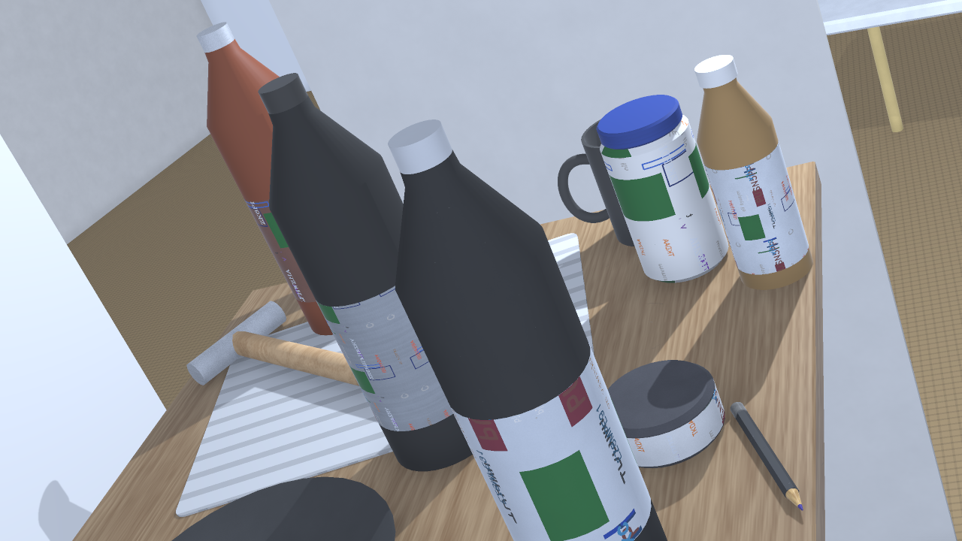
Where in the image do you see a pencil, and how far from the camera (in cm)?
[766,454], 77.6 cm

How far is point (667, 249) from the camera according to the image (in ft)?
3.288

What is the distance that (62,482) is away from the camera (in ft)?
4.340

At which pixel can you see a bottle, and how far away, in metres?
(357,270), 0.835 metres

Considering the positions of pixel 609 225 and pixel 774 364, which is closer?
pixel 774 364

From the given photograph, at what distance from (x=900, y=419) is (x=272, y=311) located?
924 millimetres

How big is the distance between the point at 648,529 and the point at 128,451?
0.888 m

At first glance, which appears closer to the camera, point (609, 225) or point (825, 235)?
point (609, 225)

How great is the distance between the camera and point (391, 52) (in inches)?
61.06

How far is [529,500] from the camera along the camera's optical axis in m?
0.682

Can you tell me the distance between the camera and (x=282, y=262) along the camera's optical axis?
115.6 centimetres

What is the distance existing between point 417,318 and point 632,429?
0.231 m

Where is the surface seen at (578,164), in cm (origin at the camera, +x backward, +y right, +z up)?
(-110.4, 9.0, 9.8)

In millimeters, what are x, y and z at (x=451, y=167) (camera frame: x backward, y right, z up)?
(-623, -15, 53)

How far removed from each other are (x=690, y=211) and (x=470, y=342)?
40.7cm

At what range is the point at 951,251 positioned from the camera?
242.9 centimetres

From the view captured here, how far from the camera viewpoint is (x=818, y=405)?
828mm

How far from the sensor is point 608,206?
3.630 feet

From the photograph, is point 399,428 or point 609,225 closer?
point 399,428
